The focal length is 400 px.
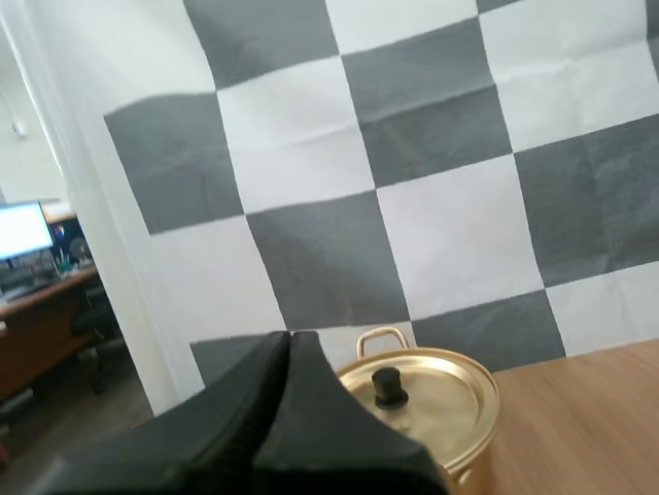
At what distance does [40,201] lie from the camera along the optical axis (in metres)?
3.782

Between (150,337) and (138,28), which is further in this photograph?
(150,337)

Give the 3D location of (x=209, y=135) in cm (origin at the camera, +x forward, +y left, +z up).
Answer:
(49.1, 15.6, 13.6)

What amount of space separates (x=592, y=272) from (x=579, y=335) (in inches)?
2.85

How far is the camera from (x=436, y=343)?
46.4 centimetres

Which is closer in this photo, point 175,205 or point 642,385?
point 642,385

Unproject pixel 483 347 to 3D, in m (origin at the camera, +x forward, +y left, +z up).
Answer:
(0.457, -0.168, -0.115)

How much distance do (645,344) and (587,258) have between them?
107 mm

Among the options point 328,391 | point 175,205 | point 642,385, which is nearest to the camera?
point 328,391

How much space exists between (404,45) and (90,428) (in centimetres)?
258.6

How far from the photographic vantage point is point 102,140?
499mm

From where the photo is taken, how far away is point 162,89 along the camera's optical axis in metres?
0.484

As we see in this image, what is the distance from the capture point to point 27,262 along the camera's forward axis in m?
3.355

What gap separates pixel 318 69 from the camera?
1.562 ft

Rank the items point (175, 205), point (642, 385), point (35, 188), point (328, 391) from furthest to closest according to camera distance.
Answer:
point (35, 188), point (175, 205), point (642, 385), point (328, 391)

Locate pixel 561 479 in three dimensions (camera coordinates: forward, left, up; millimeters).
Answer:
(301, -171, -177)

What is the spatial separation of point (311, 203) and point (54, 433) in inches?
103.73

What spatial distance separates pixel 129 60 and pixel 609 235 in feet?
1.957

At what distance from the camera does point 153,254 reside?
1.739 ft

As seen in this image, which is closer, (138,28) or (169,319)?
(138,28)

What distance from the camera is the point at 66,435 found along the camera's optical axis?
2201 mm

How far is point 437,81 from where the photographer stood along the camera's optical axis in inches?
18.06

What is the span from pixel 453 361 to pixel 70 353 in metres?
3.695
